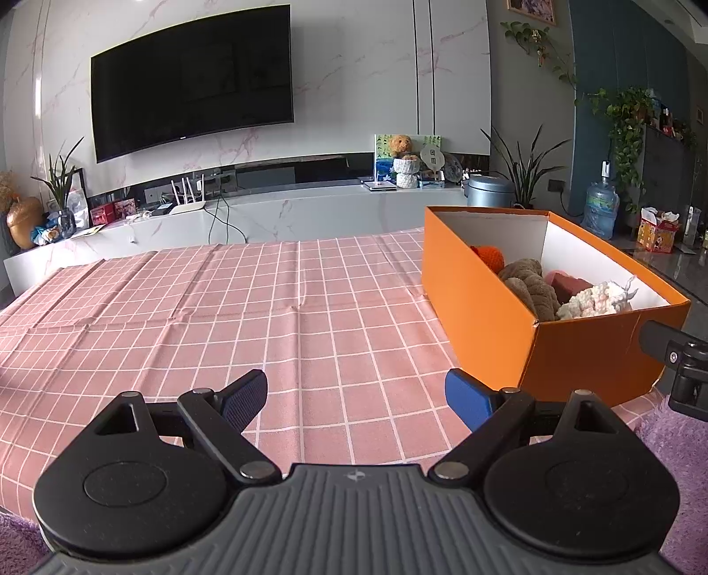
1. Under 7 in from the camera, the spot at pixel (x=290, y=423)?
Nope.
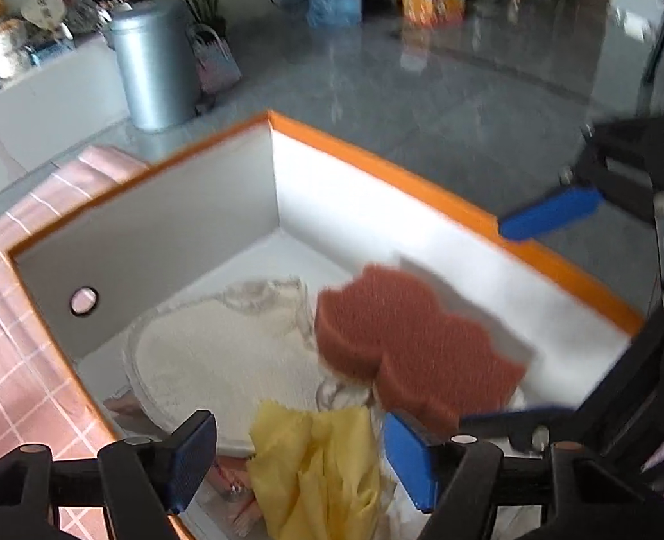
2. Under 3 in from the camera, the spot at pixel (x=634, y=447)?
Nope.
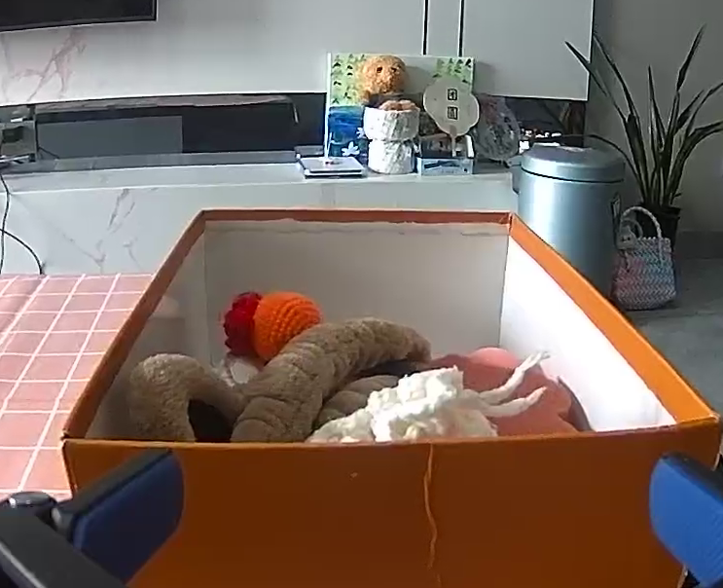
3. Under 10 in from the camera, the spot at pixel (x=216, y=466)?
Yep.
